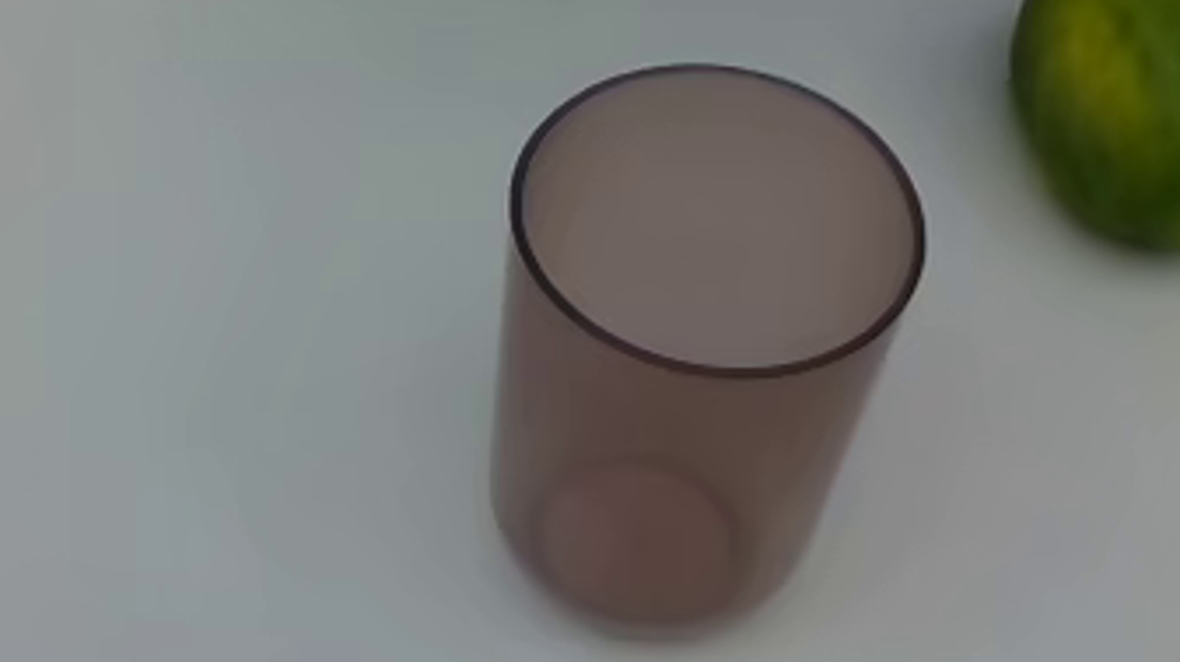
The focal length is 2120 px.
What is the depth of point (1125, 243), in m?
0.470
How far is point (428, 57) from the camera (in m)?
0.505
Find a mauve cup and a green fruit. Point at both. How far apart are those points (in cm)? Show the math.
Mauve cup: at (716, 271), depth ≈ 36.9 cm
Green fruit: at (1167, 43), depth ≈ 43.0 cm
Gap across the image ≈ 11.1 cm
Depth gap = 43.0 − 36.9 = 6.1 cm
Straight-line distance = √(gap across the image² + depth gap²) = √(11.1² + 6.1²) = 12.7 cm
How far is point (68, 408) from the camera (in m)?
0.438
